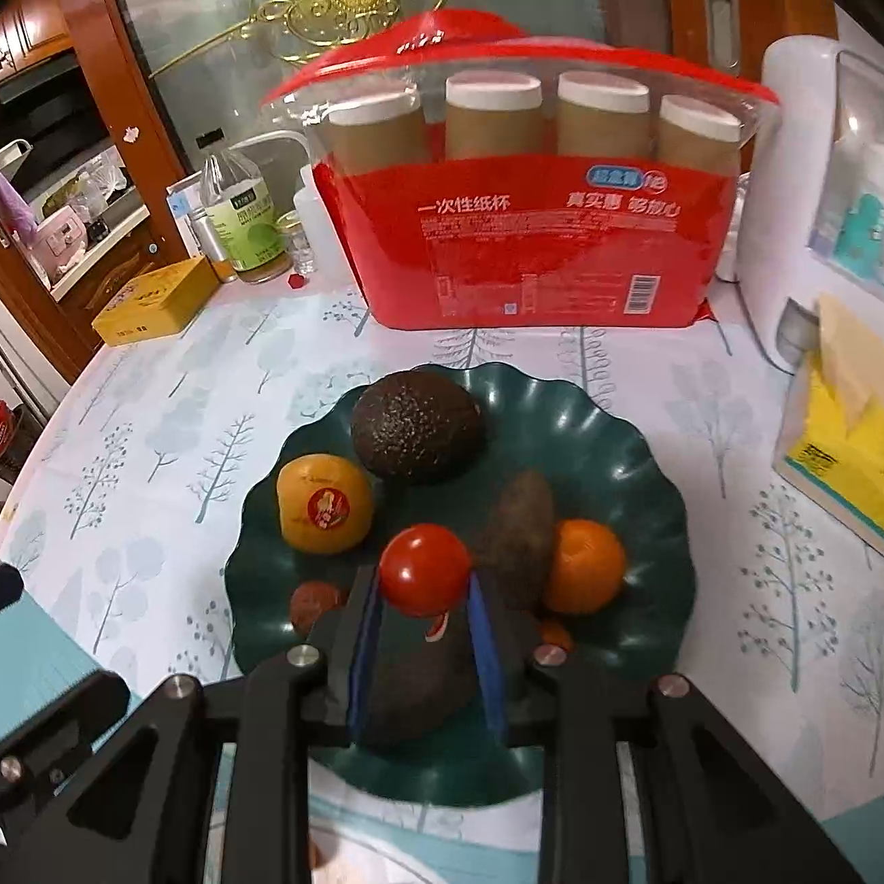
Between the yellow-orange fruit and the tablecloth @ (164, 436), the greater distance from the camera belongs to the tablecloth.
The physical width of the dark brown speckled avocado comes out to 7.3cm.
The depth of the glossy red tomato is 11.0cm.
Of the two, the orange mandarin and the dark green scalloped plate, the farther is the dark green scalloped plate.
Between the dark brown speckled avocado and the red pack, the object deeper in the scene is the red pack.
